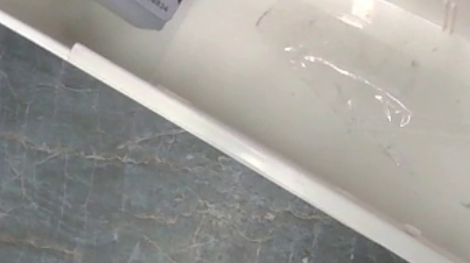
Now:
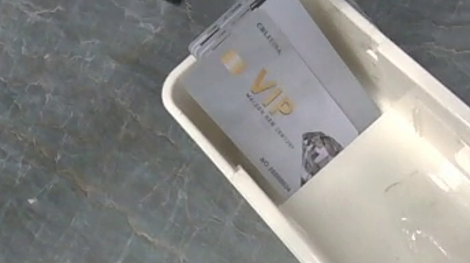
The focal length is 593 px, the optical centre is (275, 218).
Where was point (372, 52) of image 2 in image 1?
out of view
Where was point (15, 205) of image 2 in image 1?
out of view
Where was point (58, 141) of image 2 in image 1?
out of view
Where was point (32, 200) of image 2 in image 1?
out of view
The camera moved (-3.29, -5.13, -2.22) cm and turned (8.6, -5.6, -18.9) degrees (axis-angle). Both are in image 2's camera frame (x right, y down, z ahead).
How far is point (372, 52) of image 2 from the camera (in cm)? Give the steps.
Match in image 1: out of view, so can't triangulate
Estimated depth: about 28.0 cm
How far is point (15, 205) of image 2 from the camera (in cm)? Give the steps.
Match in image 1: out of view, so can't triangulate
Estimated depth: about 38.1 cm
